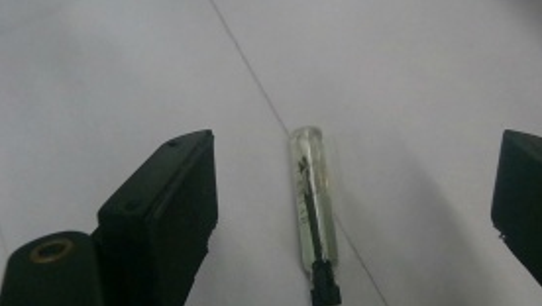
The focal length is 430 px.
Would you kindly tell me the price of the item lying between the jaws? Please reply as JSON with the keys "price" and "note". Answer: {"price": null, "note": "The price can't be told from the photo."}
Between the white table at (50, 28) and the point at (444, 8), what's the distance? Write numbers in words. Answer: fifteen centimetres
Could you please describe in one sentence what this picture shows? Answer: A clear, rounded-ended tool handle with a dark shaft or core lies on a pale surface between two black gripper jaws.
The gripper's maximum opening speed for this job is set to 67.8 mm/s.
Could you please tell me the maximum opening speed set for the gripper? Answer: The maximum opening speed is set to 67.8 mm/s.
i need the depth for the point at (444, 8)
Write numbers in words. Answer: fifteen centimetres
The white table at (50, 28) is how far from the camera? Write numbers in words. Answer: seventeen centimetres
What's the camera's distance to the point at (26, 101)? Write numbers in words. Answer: sixteen centimetres
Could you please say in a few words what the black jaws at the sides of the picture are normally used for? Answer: Gripping and holding objects.
